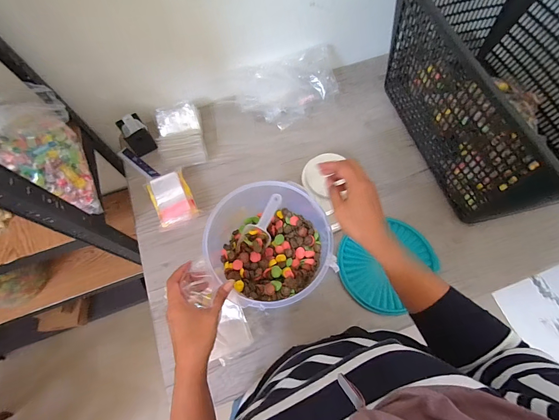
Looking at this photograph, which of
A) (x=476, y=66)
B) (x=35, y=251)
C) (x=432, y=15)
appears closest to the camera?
(x=476, y=66)

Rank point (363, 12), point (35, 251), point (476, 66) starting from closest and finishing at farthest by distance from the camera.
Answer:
point (476, 66) < point (35, 251) < point (363, 12)

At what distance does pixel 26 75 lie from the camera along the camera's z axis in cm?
54.7

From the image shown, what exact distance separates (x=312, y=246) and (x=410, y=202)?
30.8cm

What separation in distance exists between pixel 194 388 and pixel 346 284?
0.365 metres

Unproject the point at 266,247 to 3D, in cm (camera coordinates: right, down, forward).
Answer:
(-2.4, 7.3, 57.4)

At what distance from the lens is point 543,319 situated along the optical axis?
103.1 centimetres

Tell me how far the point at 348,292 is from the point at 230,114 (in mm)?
536

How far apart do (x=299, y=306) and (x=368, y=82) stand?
620 mm

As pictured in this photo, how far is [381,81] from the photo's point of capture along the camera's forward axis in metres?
0.806

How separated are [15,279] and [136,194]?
1.441ft

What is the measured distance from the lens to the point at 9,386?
1262 mm

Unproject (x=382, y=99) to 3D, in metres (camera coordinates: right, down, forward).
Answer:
(0.278, -0.297, 0.794)

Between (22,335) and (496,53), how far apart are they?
1937 millimetres

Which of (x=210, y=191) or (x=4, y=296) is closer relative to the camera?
(x=210, y=191)

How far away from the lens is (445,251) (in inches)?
25.69

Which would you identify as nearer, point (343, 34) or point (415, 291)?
point (415, 291)

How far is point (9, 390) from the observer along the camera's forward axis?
1.263 m

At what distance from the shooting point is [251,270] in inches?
21.49

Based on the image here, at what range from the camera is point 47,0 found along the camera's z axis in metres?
0.529

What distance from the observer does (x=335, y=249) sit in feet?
2.137

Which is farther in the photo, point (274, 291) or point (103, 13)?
point (103, 13)

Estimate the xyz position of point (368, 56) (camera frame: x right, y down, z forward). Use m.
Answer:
(0.252, -0.432, 0.826)
